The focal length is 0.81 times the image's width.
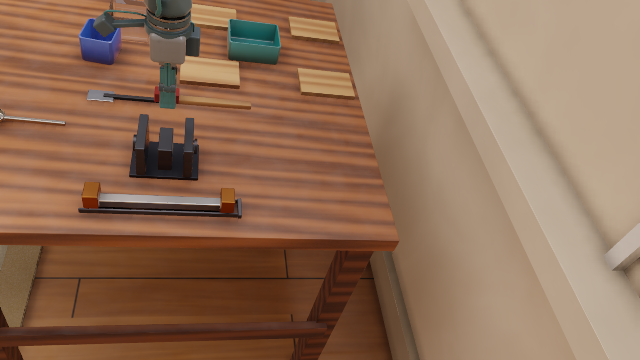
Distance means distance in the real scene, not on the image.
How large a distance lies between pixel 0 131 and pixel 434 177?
1.035 m

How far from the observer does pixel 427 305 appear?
57.10 inches

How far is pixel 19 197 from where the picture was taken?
848mm

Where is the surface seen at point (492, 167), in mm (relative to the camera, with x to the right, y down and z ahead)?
(328, -24, 985)

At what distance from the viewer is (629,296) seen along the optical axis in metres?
0.783

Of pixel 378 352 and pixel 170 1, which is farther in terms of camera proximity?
pixel 378 352

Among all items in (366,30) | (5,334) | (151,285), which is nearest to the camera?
(5,334)

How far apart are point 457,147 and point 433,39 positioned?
0.918ft

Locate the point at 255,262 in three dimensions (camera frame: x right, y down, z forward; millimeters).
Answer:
(-213, 273, 1716)

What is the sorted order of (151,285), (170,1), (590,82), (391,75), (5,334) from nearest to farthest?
(170,1) < (590,82) < (5,334) < (151,285) < (391,75)

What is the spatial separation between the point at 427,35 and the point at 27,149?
0.917m

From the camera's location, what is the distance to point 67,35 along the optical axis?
1154 millimetres

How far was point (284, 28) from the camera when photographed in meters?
1.373

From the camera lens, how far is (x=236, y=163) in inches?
39.63

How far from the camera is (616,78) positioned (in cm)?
84.8

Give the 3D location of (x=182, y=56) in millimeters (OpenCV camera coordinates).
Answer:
(-208, -187, 785)

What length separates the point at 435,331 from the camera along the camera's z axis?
139.8 centimetres

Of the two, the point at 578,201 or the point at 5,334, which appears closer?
the point at 578,201

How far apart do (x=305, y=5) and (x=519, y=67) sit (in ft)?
2.145

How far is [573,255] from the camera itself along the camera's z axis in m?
0.815

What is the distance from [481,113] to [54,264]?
1292 mm

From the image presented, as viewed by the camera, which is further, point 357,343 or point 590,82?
point 357,343

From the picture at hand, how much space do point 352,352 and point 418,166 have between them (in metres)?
0.599
